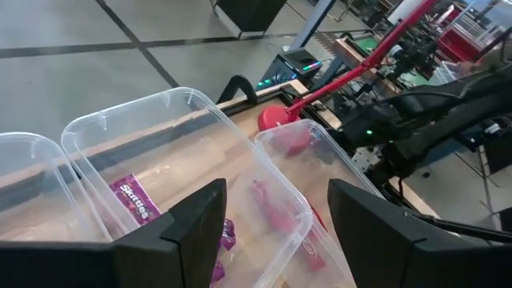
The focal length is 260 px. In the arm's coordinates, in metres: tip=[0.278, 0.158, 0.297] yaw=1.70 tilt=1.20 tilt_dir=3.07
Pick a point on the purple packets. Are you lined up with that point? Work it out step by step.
Purple packets: at (134, 202)
Spot straight below the gripper: below the image
Offset right in the image: about -0.068 m
Offset up in the image: about 0.153 m
Image right, in the arm's axes = (cos(yaw), sin(yaw)) = (cos(1.70), sin(1.70)) = (-0.129, 0.992)
Image up, in the arm's axes = (-sin(yaw), cos(yaw)) = (-0.992, -0.129)
Move = offset right * image right + offset up * image up = -0.068 * (-0.129, 0.992) + 0.153 * (-0.992, -0.129) = (-0.143, -0.087) m
New position = tip + move = (0.278, 0.158) + (-0.143, -0.087) = (0.135, 0.071) m
Length of the move = sqrt((-0.143)^2 + (-0.087)^2) = 0.167 m
Lined up (within 0.02 m)? 0.167 >= 0.02, so no
